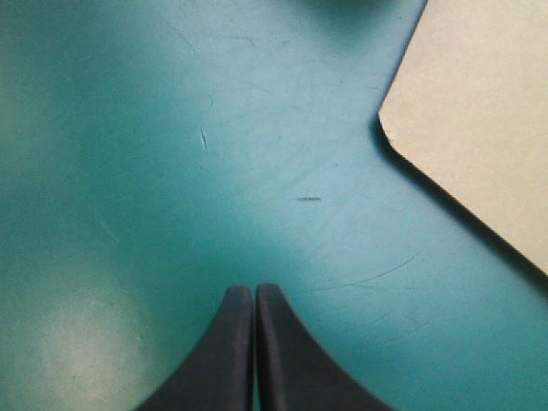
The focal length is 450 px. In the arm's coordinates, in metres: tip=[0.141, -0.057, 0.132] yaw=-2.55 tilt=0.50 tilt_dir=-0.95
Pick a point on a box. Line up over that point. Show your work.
Box: at (483, 121)
Where the gripper would land: (256, 298)
Error right in the picture ≈ 0.094 m
Error up in the picture ≈ 0.068 m
Picture right, in the arm's axes = (cos(yaw), sin(yaw)) = (cos(-2.55), sin(-2.55)) = (-0.830, -0.558)
Picture up, in the arm's axes = (-sin(yaw), cos(yaw)) = (0.558, -0.830)
Move = error right × picture right + error up × picture up = 0.094 × (-0.830, -0.558) + 0.068 × (0.558, -0.830) = (-0.040, -0.109) m
Goal = tip + move = (0.141, -0.057) + (-0.040, -0.109) = (0.101, -0.166) m
Distance to move = √((-0.040)² + (-0.109)²) = 0.116 m
Lined up before the move (within 0.02 m)? 0.116 ≥ 0.02, so no
